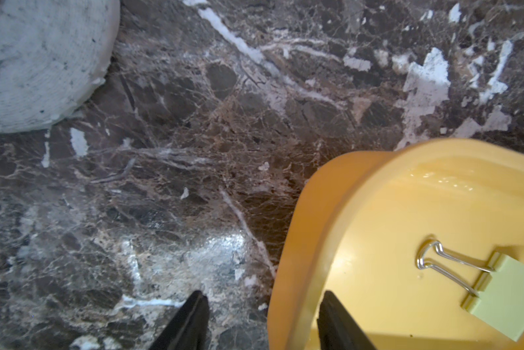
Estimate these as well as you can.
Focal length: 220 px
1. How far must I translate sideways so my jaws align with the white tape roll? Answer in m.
About 0.103 metres left, I think.
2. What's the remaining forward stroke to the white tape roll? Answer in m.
0.046 metres ahead.
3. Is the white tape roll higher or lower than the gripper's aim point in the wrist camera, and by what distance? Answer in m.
0.086 metres up.
